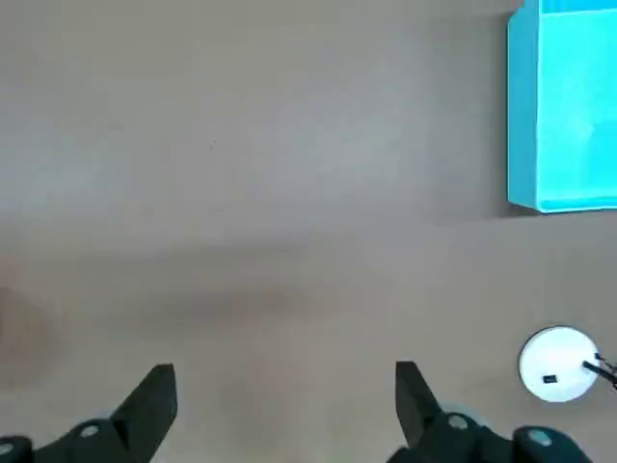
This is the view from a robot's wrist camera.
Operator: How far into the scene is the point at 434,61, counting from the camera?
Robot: approx. 0.602 meters
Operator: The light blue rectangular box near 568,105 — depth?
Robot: approx. 0.610 meters
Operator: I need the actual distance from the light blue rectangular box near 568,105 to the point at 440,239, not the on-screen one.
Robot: approx. 0.302 meters
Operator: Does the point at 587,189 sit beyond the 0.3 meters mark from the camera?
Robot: yes
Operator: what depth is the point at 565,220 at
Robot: approx. 0.632 meters
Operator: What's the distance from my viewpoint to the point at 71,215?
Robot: approx. 0.633 meters
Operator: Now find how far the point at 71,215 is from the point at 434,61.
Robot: approx. 0.658 meters
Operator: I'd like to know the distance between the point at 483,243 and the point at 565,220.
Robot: approx. 0.145 meters
